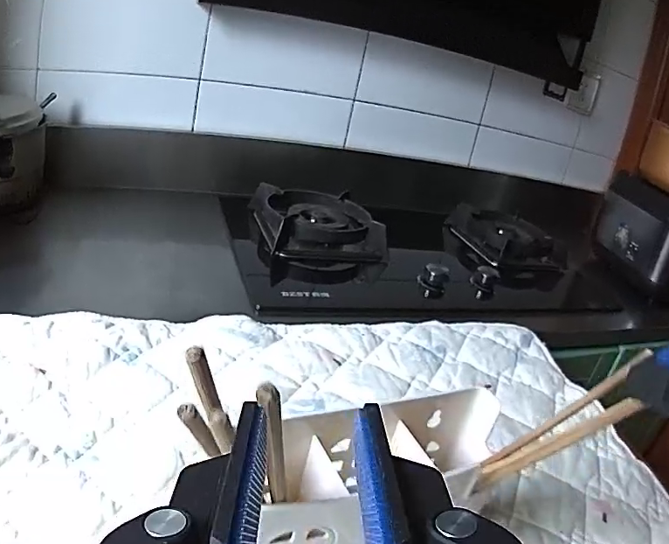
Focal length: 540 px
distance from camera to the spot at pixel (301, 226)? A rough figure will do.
roughly 35 inches
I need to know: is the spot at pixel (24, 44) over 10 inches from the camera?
yes
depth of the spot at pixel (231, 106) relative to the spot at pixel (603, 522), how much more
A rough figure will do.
roughly 24 inches
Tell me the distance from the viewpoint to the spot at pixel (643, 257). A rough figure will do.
roughly 42 inches
